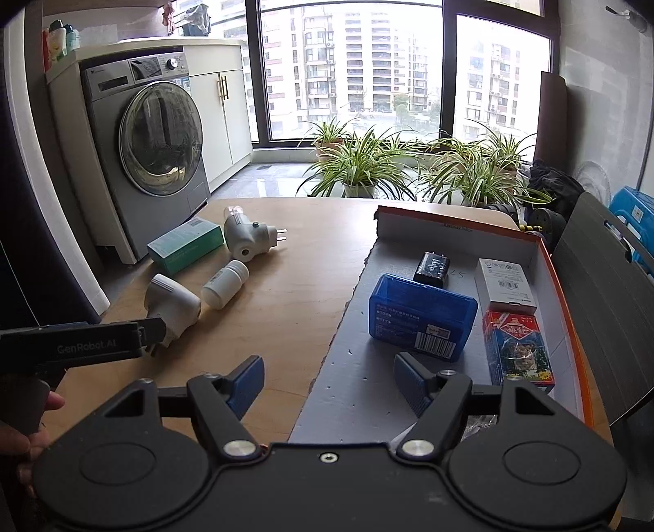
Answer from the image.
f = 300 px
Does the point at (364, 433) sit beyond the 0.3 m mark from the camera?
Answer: No
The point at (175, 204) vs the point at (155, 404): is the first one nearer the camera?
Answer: No
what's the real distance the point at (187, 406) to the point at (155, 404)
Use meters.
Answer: Roughly 0.014 m
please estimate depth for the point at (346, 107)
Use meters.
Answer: Roughly 1.693 m
